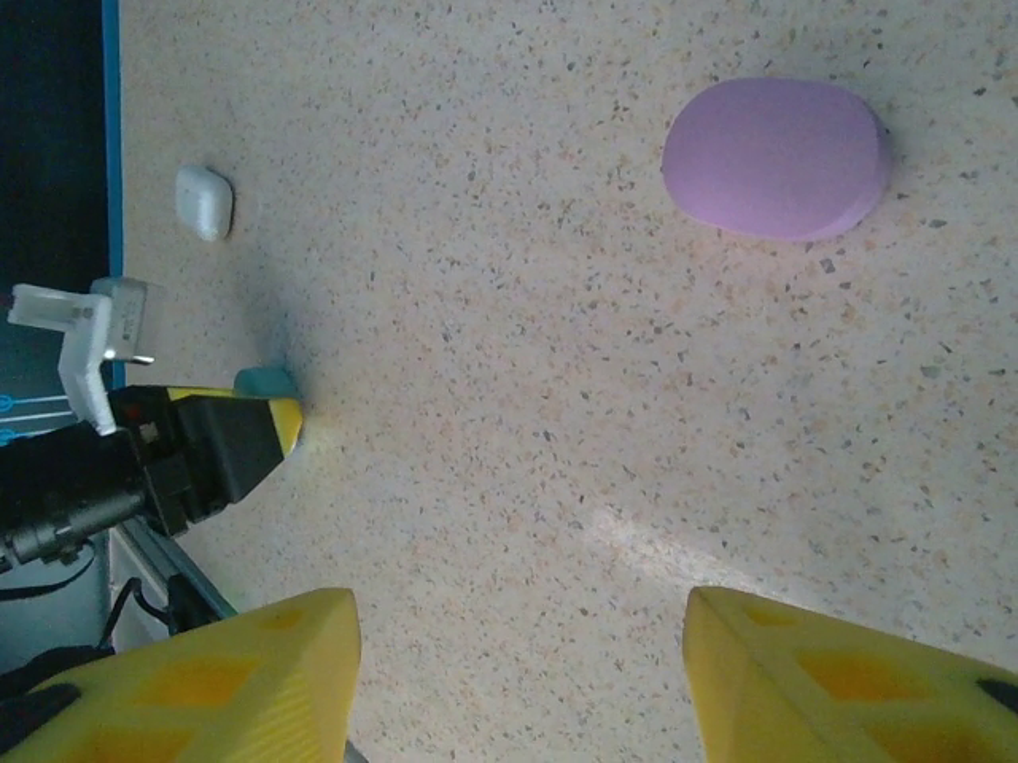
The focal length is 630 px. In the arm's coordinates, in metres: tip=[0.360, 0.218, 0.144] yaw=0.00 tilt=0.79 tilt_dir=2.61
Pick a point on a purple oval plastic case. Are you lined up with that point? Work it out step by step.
Purple oval plastic case: at (775, 156)
Where the gripper would land if it went straight down: (800, 466)
Gap right in the image ≈ -0.001 m
Gap up in the image ≈ 0.088 m
Image right, in the arm's axes = (cos(yaw), sin(yaw)) = (cos(0.00), sin(0.00)) = (1.000, 0.000)
Image up, in the arm's axes = (-sin(yaw), cos(yaw)) = (0.000, 1.000)
Move = gap right × image right + gap up × image up = -0.001 × (1.000, 0.000) + 0.088 × (0.000, 1.000) = (-0.001, 0.088) m
Goal = tip + move = (0.360, 0.218) + (-0.001, 0.088) = (0.359, 0.306) m
Distance to move = √((-0.001)² + 0.088²) = 0.088 m
Lined up (within 0.02 m)? 0.088 ≥ 0.02, so no
